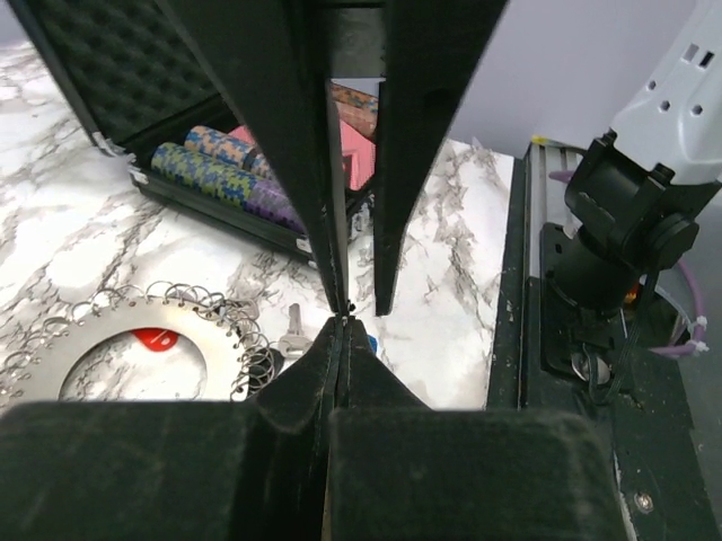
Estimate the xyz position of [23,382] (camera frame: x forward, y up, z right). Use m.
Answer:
(0.269, -0.066, -0.210)

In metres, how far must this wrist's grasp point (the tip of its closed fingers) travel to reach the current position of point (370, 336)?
0.193

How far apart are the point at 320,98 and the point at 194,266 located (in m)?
0.300

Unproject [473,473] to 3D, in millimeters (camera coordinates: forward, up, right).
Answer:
(31, -14, 8)

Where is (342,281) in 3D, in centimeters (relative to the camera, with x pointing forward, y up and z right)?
(13.7, -0.2, -0.7)

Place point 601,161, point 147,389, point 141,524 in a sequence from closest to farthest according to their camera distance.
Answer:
1. point 141,524
2. point 147,389
3. point 601,161

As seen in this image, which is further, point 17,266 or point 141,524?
point 17,266

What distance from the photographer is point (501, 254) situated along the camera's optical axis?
440 millimetres

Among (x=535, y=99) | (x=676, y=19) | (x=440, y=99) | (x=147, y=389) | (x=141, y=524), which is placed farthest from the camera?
(x=535, y=99)

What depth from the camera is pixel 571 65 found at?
55.4 centimetres

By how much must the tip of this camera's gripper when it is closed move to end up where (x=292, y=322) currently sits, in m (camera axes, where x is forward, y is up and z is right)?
(0.191, -0.018, -0.048)

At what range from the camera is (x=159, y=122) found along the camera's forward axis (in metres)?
0.440

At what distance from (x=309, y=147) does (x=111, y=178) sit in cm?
41.3

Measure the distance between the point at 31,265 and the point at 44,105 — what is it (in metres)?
0.279

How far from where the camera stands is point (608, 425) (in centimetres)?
31.5

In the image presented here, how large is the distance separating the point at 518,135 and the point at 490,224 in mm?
235

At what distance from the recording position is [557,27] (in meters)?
0.530

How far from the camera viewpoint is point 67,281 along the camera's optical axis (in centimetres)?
33.6

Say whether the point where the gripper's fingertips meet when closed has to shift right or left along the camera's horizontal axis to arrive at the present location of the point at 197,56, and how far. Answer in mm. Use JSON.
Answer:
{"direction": "left", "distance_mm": 24}

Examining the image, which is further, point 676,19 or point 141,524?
point 676,19

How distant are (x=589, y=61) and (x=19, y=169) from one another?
2.119 ft

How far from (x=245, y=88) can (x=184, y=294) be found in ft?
0.944

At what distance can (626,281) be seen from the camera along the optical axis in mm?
355

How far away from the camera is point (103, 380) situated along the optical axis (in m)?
0.284

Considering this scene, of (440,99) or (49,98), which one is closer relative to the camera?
(440,99)

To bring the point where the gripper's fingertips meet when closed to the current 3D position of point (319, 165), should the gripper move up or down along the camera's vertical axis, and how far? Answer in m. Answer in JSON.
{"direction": "up", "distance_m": 0.045}

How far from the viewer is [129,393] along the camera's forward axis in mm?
281
